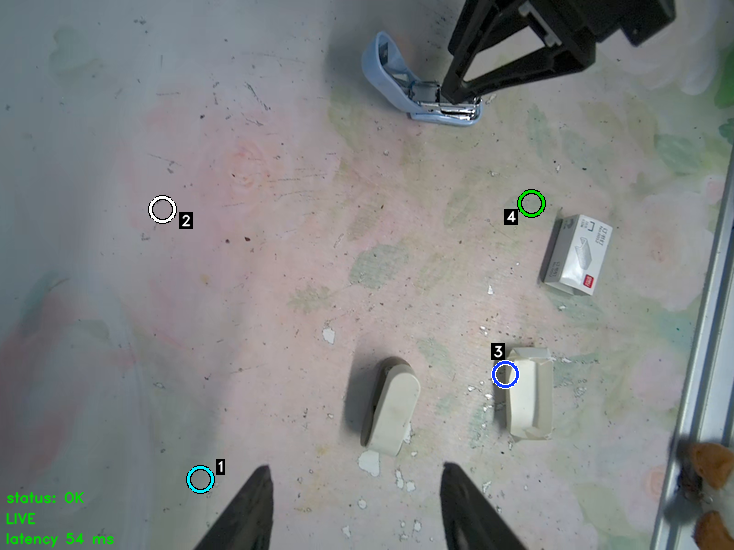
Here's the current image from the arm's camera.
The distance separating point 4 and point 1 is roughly 13.3 inches.
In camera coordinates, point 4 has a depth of 10.6 inches.
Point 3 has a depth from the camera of 9.8 inches.
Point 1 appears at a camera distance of 8.8 inches.
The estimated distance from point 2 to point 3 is 11.8 inches.
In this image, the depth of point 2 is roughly 9.5 inches.
